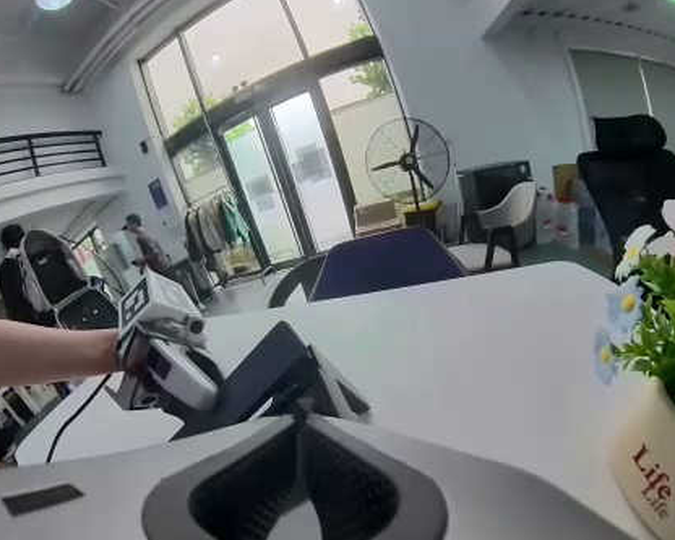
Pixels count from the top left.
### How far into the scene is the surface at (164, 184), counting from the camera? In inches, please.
124 in

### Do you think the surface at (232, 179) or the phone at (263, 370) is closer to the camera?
the phone at (263, 370)

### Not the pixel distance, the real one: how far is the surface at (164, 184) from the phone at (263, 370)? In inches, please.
164 in

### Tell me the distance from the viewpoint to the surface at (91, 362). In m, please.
0.18 m

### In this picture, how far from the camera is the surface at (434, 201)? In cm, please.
271 cm

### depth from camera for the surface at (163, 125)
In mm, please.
3121 mm

